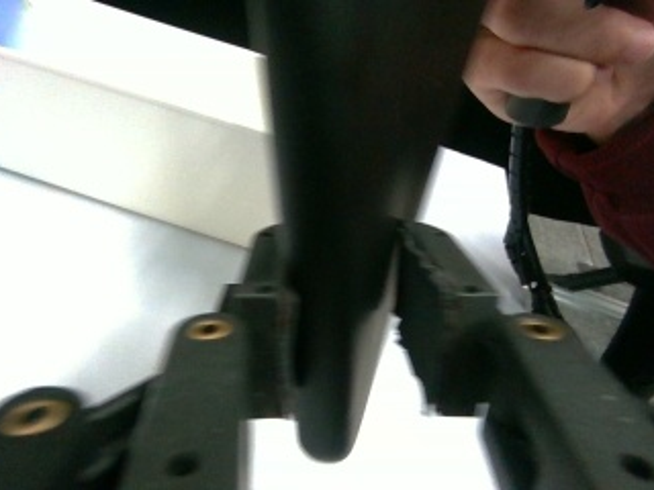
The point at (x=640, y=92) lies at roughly 0.198 metres from the camera.
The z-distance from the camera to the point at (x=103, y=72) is 0.321 metres.
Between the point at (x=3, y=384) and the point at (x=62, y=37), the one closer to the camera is the point at (x=3, y=384).
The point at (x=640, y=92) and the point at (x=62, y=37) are 0.355 metres apart.
